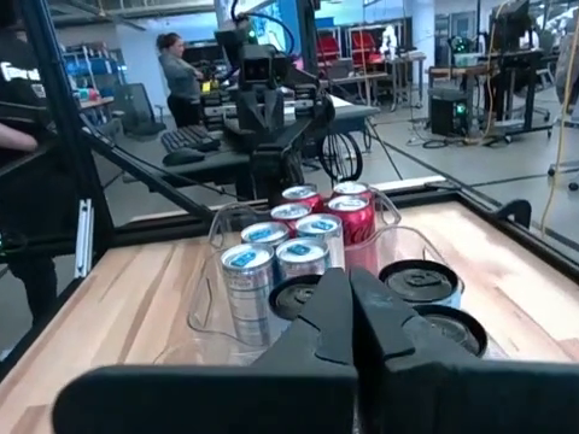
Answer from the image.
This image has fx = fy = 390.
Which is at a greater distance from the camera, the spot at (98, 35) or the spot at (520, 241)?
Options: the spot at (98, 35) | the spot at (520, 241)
the spot at (98, 35)
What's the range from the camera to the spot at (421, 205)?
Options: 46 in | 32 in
32 in
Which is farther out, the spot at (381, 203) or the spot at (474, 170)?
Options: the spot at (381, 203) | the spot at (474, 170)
the spot at (474, 170)
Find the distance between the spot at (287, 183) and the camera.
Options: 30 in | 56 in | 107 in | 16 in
30 in
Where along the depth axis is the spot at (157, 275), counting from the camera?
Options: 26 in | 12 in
26 in
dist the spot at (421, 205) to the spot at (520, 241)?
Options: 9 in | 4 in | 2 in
9 in
